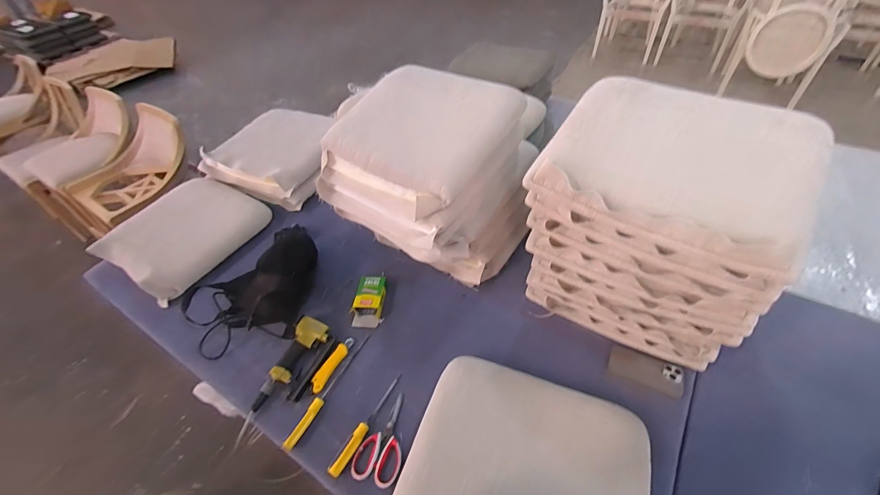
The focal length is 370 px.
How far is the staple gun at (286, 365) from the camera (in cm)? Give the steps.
Edges: (311, 317), (254, 413)
Real size parallel to the image plane ≈ 28.9 cm
Size in pixels = √((311 − 254)² + (413 − 317)²) = 112 px
Distance from the camera = focal length × real size / size in pixels = 370 × 28.9 / 112 = 95.5 cm
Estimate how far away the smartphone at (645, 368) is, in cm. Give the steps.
Edges: (609, 357), (684, 385)
Real size parallel to the image plane ≈ 19.5 cm
Size in pixels = √((684 − 609)² + (385 − 357)²) = 80 px
Distance from the camera = focal length × real size / size in pixels = 370 × 19.5 / 80 = 90.2 cm
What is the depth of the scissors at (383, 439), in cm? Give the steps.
Edges: (400, 392), (365, 479)
Real size parallel to the image plane ≈ 21.3 cm
Size in pixels = √((400 − 365)² + (479 − 392)²) = 94 px
Distance from the camera = focal length × real size / size in pixels = 370 × 21.3 / 94 = 83.8 cm
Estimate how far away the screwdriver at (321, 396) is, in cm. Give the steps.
Edges: (366, 335), (285, 450)
Real size parallel to the image plane ≈ 34.9 cm
Size in pixels = √((366 − 285)² + (450 − 335)²) = 141 px
Distance from the camera = focal length × real size / size in pixels = 370 × 34.9 / 141 = 91.6 cm
